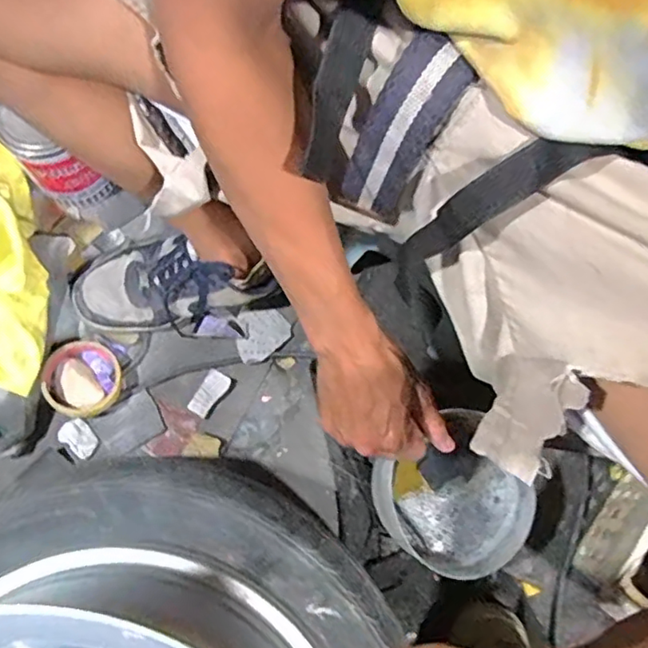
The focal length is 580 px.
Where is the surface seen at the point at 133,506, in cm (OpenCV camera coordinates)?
(-16.2, 15.5, 48.3)

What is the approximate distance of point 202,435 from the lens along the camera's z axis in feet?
2.169

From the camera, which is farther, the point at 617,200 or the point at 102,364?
the point at 102,364

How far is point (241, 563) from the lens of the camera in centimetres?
47.8

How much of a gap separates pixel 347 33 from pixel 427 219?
0.400 ft

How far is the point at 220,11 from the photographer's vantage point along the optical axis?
0.299 m

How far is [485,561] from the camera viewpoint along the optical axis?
594 millimetres

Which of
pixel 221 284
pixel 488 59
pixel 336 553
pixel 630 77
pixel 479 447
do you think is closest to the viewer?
pixel 630 77

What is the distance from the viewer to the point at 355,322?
0.436 m

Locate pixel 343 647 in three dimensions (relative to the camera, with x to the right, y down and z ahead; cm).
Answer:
(1.5, 26.3, 47.1)

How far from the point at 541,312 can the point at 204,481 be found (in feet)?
1.041

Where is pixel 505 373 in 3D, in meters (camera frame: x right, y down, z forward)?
(0.122, 0.034, 0.407)

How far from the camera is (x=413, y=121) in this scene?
1.084 feet

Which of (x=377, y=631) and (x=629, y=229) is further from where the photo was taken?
(x=377, y=631)

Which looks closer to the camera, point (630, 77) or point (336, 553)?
point (630, 77)

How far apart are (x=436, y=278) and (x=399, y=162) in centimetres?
9.5

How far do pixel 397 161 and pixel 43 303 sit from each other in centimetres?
44.4

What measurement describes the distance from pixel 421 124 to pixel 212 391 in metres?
0.434

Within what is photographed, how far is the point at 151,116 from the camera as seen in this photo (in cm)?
44.1

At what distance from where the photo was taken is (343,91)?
1.123 ft

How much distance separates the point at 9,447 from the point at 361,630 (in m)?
0.418

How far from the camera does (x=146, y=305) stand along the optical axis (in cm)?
64.2

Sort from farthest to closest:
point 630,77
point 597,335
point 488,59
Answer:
point 597,335 → point 488,59 → point 630,77
